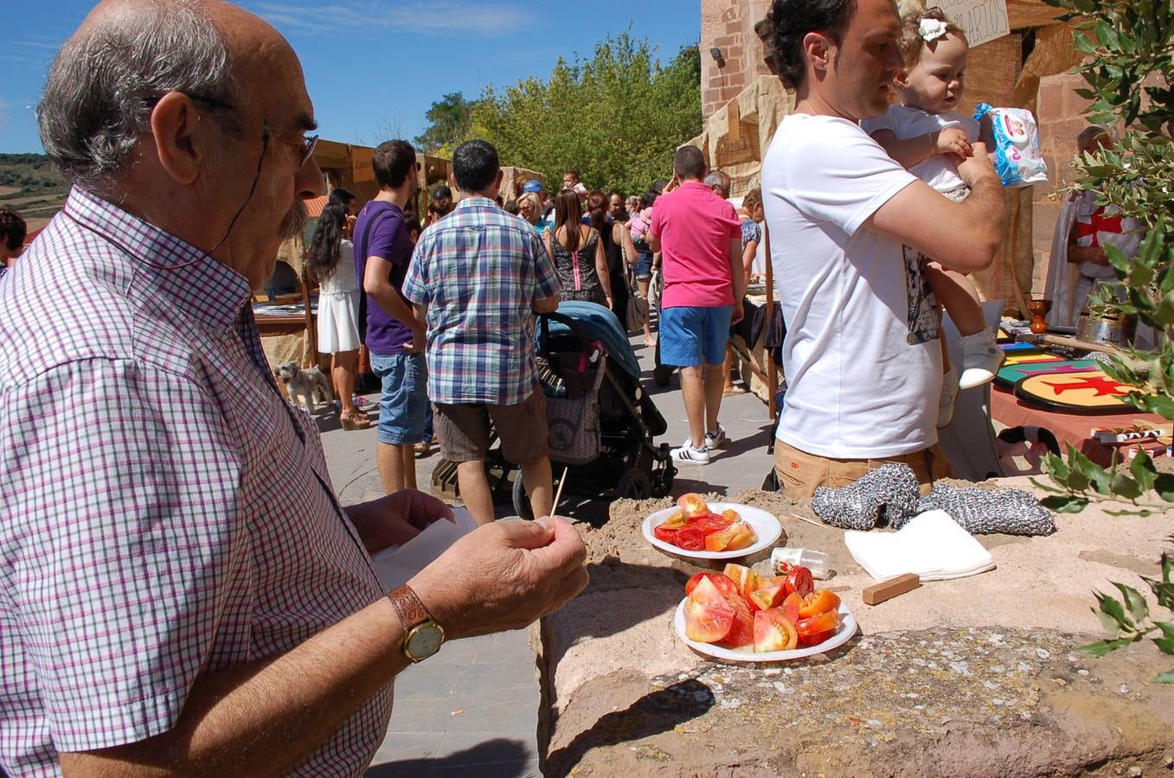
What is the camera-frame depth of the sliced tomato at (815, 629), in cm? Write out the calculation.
Opposite edges: (797, 635), (840, 622)
Physical span across the line of sight ≈ 9.4 cm
Span in the image = √((840 - 797)² + (635 - 622)²) = 45 px
Focal length ≈ 840 px
Depth = focal length × physical span / span in the image = 840 × 9.4 / 45 = 175.5 cm
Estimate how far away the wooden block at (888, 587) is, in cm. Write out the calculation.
Opposite edges: (862, 600), (919, 576)
Physical span across the line of sight ≈ 14.4 cm
Span in the image = √((919 - 862)² + (600 - 576)²) = 62 px
Depth = focal length × physical span / span in the image = 840 × 14.4 / 62 = 195.1 cm
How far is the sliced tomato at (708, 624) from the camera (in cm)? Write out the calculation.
Opposite edges: (684, 620), (733, 620)
Physical span across the line of sight ≈ 10.4 cm
Span in the image = 733 - 684 = 49 px
Depth = focal length × physical span / span in the image = 840 × 10.4 / 49 = 178.3 cm
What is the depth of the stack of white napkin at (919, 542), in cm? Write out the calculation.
Opposite edges: (854, 560), (976, 539)
Physical span across the line of sight ≈ 30.8 cm
Span in the image = √((976 - 854)² + (560 - 539)²) = 124 px
Depth = focal length × physical span / span in the image = 840 × 30.8 / 124 = 208.6 cm
